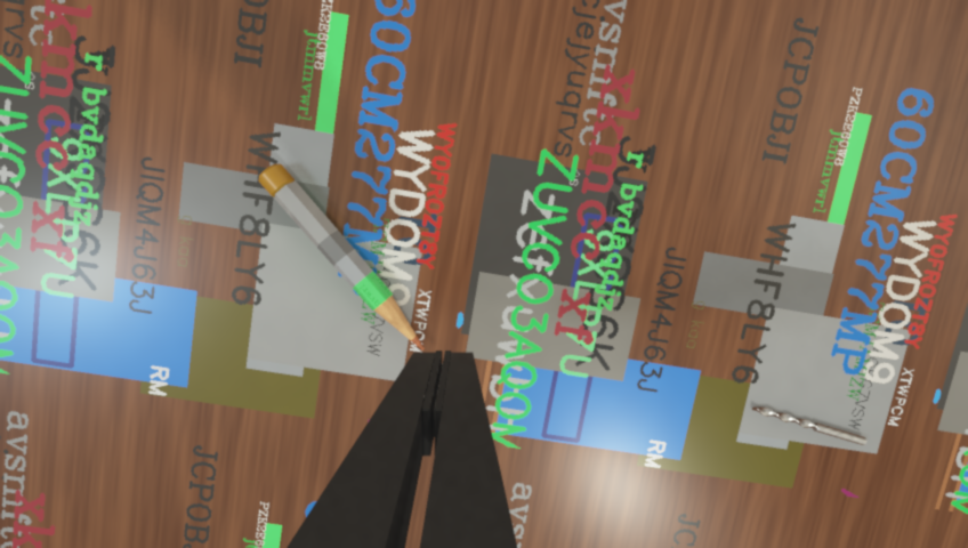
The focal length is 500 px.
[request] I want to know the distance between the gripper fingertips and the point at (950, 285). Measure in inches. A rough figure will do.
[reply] 9 inches
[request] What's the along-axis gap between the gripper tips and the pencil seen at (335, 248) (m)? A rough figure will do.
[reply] 0.05 meters
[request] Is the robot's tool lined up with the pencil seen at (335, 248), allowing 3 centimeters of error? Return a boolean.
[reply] false
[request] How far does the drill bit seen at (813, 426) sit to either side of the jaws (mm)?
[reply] right by 155 millimeters
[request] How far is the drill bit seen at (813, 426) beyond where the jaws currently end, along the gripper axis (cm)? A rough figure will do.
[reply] 6 centimeters
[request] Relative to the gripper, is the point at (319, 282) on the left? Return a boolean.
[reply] true
